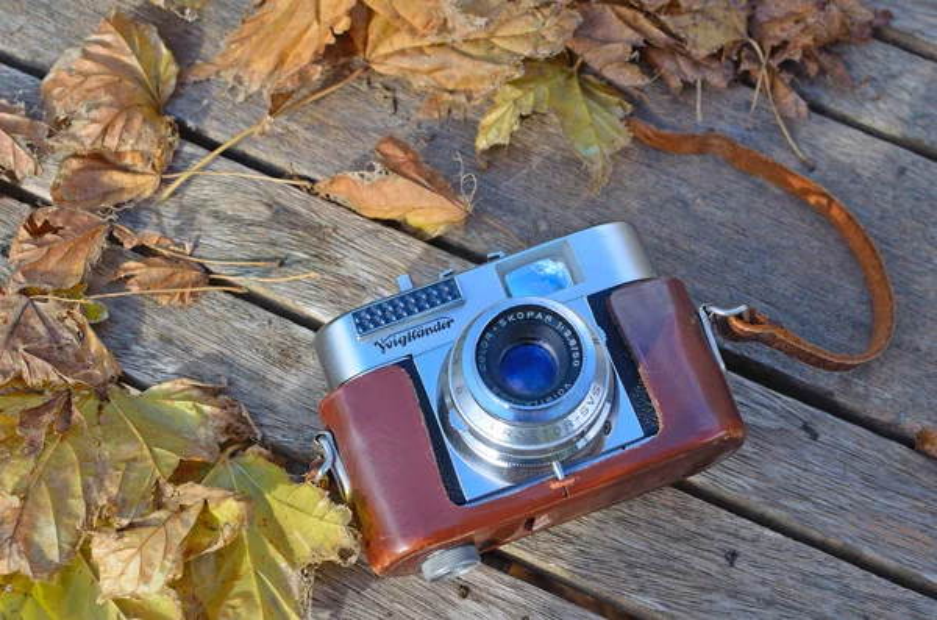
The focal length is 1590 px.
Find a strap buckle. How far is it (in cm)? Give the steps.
Location: (711, 320)
Endpoints: (722, 308), (723, 374)
Size in pixels = √((723 − 722)² + (374 − 308)²) = 66 px
Physical size ≈ 2.2 cm
Distance = focal length × physical size / size in pixels = 1590 × 2.2 / 66 = 53.0 cm
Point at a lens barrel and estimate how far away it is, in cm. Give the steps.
Location: (525, 386)
Endpoints: (464, 456), (583, 320)
Size in pixels = √((583 − 464)² + (456 − 320)²) = 181 px
Physical size ≈ 5.6 cm
Distance = focal length × physical size / size in pixels = 1590 × 5.6 / 181 = 49.2 cm
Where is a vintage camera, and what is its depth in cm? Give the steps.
Location: (519, 399)
Endpoints: (325, 467), (709, 333)
Size in pixels = √((709 − 325)² + (467 − 333)²) = 407 px
Physical size ≈ 13.0 cm
Distance = focal length × physical size / size in pixels = 1590 × 13.0 / 407 = 50.8 cm
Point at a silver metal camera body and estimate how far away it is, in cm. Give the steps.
Location: (509, 361)
Endpoints: (328, 380), (625, 349)
Size in pixels = √((625 − 328)² + (380 − 349)²) = 299 px
Physical size ≈ 9.5 cm
Distance = focal length × physical size / size in pixels = 1590 × 9.5 / 299 = 50.5 cm
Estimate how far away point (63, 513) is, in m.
0.511
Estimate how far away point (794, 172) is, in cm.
58.8
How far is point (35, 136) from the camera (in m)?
0.577
